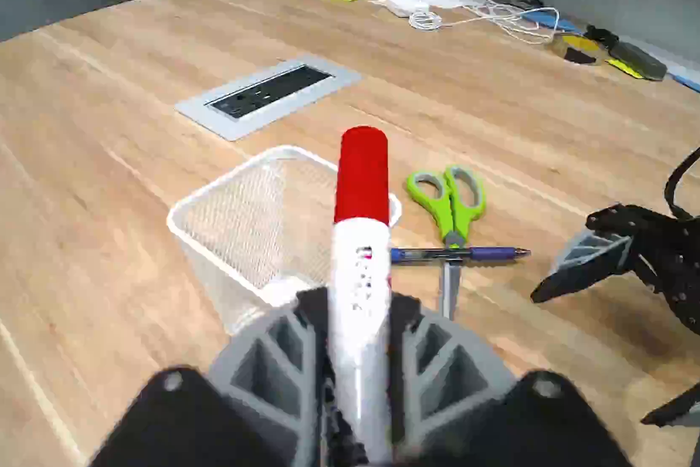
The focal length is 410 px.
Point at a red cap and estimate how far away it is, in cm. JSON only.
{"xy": [362, 164], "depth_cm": 12.8}
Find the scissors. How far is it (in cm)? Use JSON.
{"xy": [449, 210], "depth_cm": 38.1}
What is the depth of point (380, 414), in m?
0.093
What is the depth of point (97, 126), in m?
0.456
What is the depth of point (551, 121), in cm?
56.3
